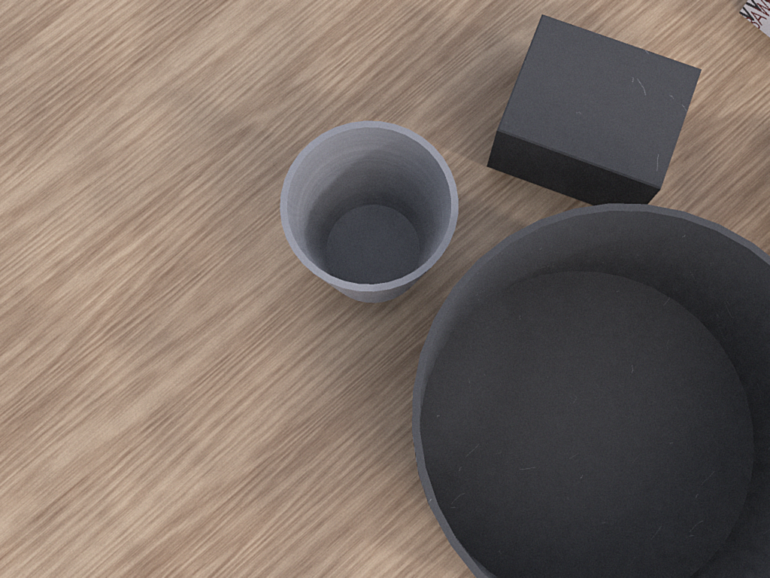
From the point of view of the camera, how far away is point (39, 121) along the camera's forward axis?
0.479m

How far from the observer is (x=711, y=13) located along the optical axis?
0.488 metres

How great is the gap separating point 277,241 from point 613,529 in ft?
0.702

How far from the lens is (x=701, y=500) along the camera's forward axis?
0.429 meters

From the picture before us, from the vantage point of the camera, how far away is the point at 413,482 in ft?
1.431

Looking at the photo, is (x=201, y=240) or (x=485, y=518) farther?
(x=201, y=240)

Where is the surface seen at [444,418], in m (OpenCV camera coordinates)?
(0.028, 0.062, 0.439)

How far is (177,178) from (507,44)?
18.7 cm

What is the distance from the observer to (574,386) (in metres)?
0.441

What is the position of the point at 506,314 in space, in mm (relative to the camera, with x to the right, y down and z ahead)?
(60, 12, 450)

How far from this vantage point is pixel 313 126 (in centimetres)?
47.7

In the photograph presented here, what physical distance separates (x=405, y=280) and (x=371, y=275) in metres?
0.077

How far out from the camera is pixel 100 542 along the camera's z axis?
0.432 m

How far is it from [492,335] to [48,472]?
0.224 m

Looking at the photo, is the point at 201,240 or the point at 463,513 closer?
the point at 463,513

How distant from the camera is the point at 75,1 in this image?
494mm

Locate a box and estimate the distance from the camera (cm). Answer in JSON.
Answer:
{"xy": [592, 116], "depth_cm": 42.3}
